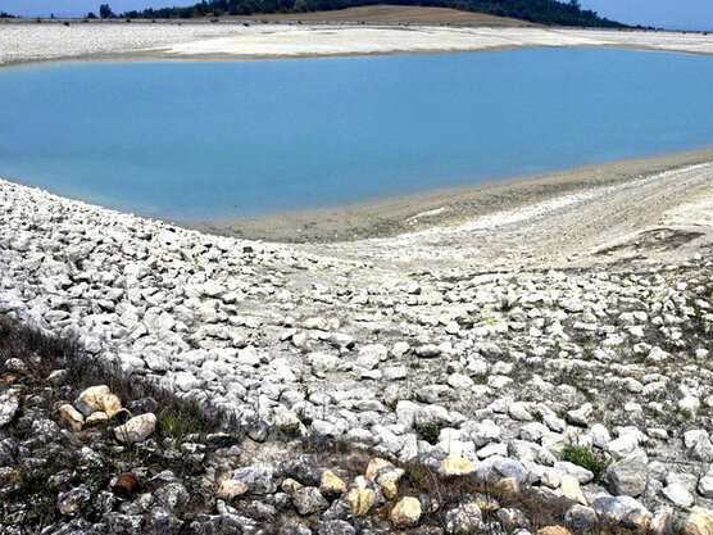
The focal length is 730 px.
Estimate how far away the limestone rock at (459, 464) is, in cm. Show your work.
Endpoints: (438, 467), (476, 467)
Physical size ≈ 23.5 cm
Size in pixels = 476 - 438 = 38 px
Distance from the camera = focal length × physical size / size in pixels = 730 × 23.5 / 38 = 451.4 cm
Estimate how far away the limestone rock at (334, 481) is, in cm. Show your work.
Endpoints: (319, 484), (347, 484)
Physical size ≈ 15.4 cm
Size in pixels = 347 - 319 = 28 px
Distance from the camera = focal length × physical size / size in pixels = 730 × 15.4 / 28 = 401.5 cm
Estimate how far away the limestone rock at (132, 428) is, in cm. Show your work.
Endpoints: (117, 439), (156, 416)
Physical size ≈ 26.9 cm
Size in pixels = √((156 - 117)² + (439 - 416)²) = 45 px
Distance from the camera = focal length × physical size / size in pixels = 730 × 26.9 / 45 = 436.4 cm
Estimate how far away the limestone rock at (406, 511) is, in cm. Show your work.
Endpoints: (389, 511), (422, 511)
Physical size ≈ 17.8 cm
Size in pixels = 422 - 389 = 33 px
Distance from the camera = focal length × physical size / size in pixels = 730 × 17.8 / 33 = 393.8 cm
